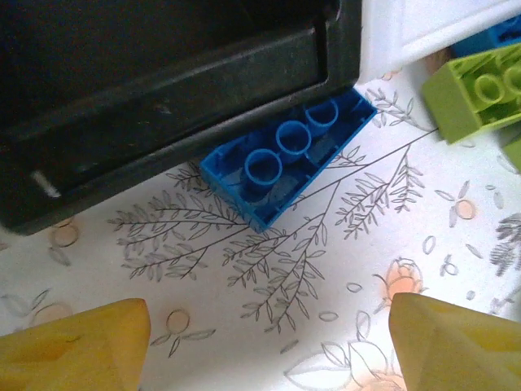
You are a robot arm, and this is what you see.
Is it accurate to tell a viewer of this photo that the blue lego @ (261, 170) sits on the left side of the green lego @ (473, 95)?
Yes
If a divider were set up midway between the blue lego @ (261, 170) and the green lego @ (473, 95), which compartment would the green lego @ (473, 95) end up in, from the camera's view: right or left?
Right
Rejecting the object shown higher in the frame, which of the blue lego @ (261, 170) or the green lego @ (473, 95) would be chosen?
The blue lego
